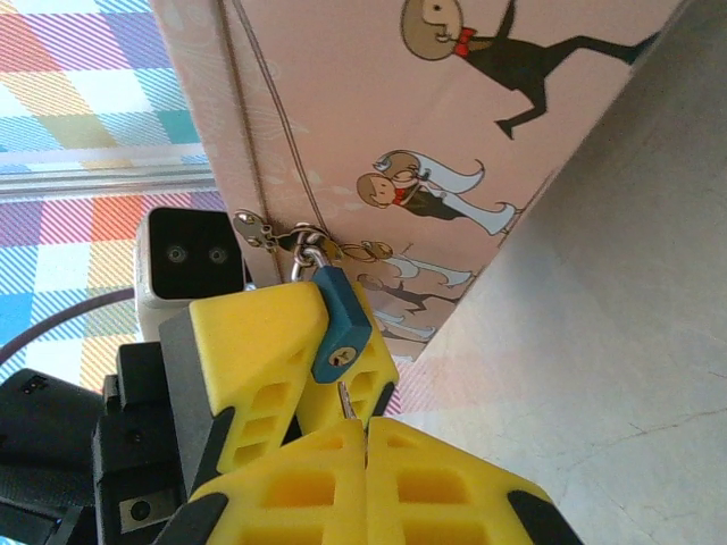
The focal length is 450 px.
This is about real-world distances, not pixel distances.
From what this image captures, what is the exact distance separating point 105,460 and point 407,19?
0.505ft

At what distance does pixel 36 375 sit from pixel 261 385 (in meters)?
0.16

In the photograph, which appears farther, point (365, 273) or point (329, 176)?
point (365, 273)

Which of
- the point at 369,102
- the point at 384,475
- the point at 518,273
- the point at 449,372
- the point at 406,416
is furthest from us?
the point at 406,416

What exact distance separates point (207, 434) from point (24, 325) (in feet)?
2.69

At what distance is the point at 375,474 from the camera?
0.222ft

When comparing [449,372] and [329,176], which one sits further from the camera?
[449,372]

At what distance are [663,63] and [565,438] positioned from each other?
17.3 cm

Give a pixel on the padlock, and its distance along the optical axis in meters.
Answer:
(339, 329), 0.119 meters

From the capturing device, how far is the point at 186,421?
5.19 inches

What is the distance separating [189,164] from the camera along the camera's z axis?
0.82m

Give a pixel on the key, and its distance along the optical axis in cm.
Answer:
(344, 397), 13.7 cm

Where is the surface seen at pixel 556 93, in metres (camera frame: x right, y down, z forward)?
(0.036, -0.033, 0.081)

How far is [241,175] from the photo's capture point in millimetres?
120

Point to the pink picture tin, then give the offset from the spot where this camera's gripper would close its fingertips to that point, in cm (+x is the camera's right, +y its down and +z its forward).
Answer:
[454,136], offset (1.9, -6.5, 0.3)

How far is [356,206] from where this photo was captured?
0.411ft

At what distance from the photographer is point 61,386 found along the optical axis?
215 millimetres

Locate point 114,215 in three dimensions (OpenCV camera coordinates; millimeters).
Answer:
(-449, -108, 815)

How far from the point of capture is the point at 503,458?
302 millimetres

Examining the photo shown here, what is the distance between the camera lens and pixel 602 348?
0.19m
